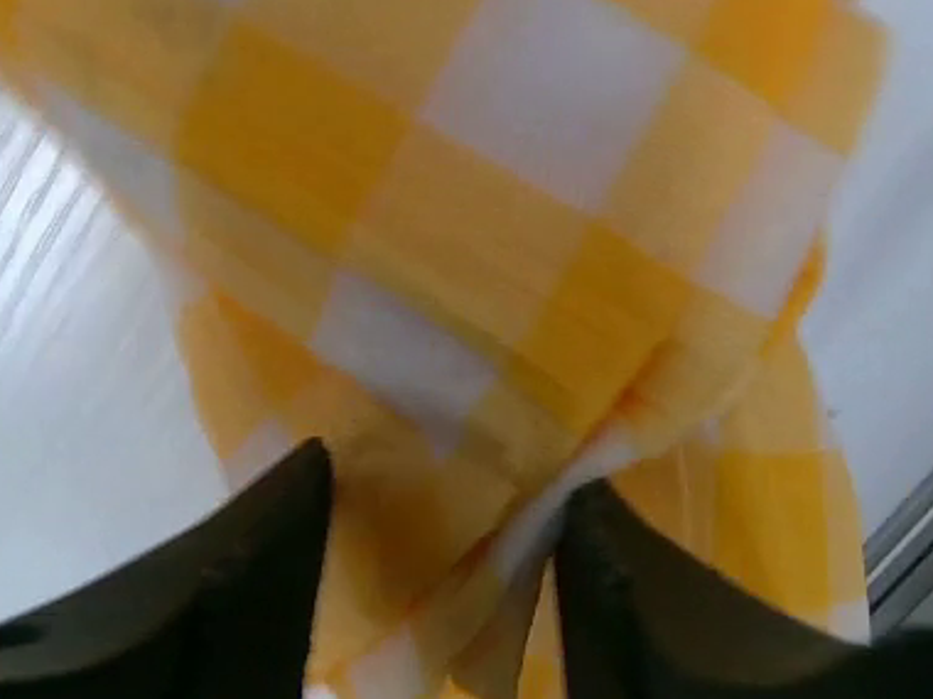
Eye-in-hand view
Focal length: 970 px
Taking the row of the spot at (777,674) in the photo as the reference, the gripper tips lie above it.
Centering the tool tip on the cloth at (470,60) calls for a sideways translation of 0.5 cm right.
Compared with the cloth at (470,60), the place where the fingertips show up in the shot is lower.
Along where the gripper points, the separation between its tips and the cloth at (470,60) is 3.6 cm.
